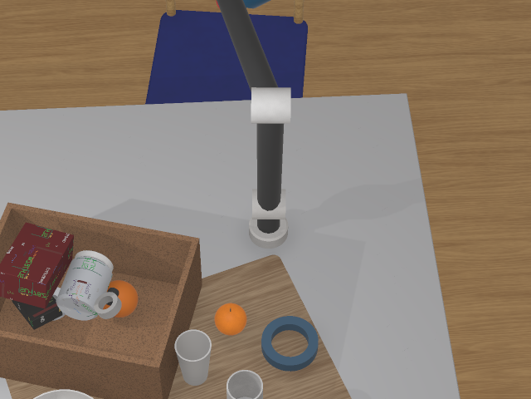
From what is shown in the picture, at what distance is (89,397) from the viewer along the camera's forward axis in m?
2.372

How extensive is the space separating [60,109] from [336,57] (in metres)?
1.545

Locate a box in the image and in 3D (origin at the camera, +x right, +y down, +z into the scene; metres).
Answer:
(35, 264), at (-0.440, 0.124, 2.369)

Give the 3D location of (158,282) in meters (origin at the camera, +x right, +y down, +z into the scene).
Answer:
(-0.223, 0.173, 2.597)

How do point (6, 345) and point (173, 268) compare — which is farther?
point (173, 268)

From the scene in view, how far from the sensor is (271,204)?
2538mm

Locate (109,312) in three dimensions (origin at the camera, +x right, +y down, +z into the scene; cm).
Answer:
(-30.2, 21.7, 239.2)

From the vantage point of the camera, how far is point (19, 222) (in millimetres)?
2538

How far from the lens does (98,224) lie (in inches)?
97.68

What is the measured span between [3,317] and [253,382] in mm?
549

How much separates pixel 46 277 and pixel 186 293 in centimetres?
27.5

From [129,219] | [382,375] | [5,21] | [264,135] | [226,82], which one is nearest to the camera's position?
[264,135]

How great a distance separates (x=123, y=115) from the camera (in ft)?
9.442

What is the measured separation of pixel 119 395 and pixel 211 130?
2.342 ft

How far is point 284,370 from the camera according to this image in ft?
8.116

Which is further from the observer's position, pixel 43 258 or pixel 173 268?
pixel 173 268

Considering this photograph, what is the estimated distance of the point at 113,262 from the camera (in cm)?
258.0

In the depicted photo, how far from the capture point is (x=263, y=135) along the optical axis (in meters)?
2.265
